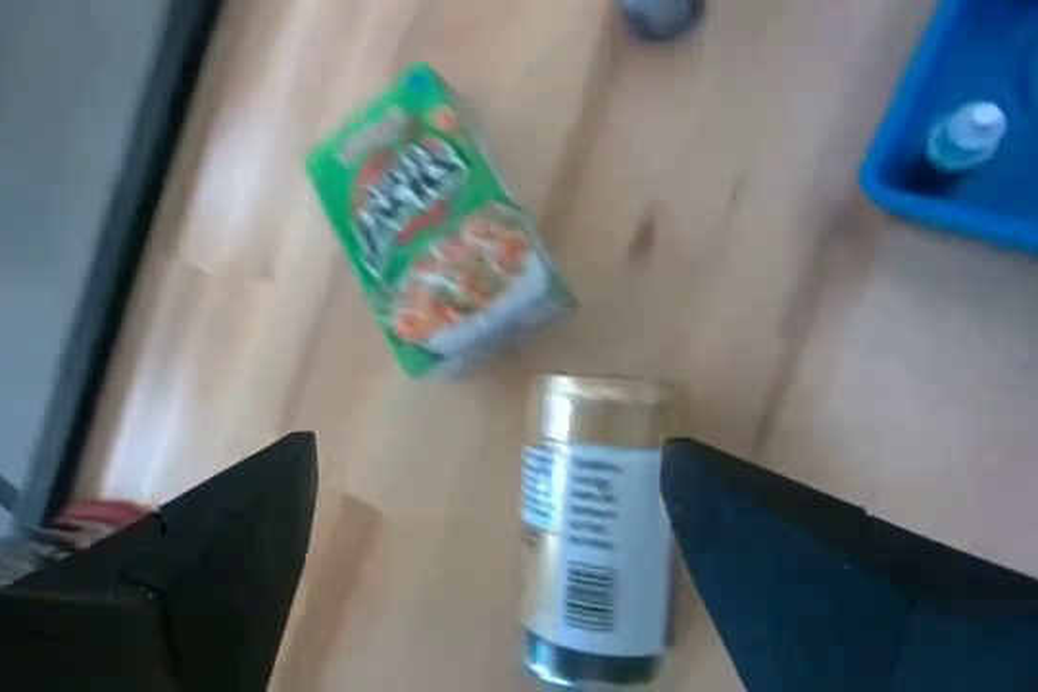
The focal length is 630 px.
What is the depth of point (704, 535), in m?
0.092
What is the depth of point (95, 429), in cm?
39.4
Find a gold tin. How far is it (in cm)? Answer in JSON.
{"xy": [600, 533], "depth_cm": 21.1}
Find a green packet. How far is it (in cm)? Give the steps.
Position in the image: (429, 245)
Endpoints: (361, 110), (494, 346)
Size in the image = √((494 - 361)² + (346 - 110)²) = 271 px
True size ≈ 12.2 cm
Distance = focal length · true size / size in the image = 630 · 12.2 / 271 = 28.4 cm
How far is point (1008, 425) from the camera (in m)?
0.214
